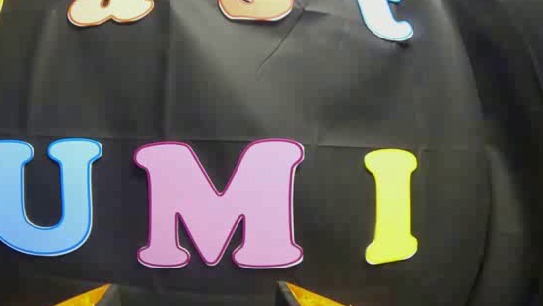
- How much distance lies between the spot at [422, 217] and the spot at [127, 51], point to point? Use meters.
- 0.889 meters
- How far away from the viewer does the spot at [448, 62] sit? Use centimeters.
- 88.2 centimeters
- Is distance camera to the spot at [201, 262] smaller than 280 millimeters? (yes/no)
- No
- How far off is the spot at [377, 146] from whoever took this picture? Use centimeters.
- 76.1 centimeters
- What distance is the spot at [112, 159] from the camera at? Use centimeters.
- 64.2 centimeters
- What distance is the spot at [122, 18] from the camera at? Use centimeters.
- 68.8 centimeters
